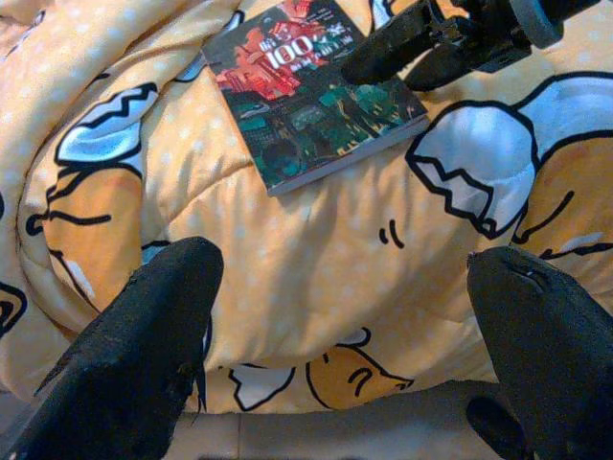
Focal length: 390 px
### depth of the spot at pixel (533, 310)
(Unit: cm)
7cm.

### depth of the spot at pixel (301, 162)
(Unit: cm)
32cm.

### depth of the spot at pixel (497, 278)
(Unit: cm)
9cm.

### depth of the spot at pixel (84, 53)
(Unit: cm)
35cm.

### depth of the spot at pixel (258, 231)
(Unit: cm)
34cm.

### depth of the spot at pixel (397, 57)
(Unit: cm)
27cm.

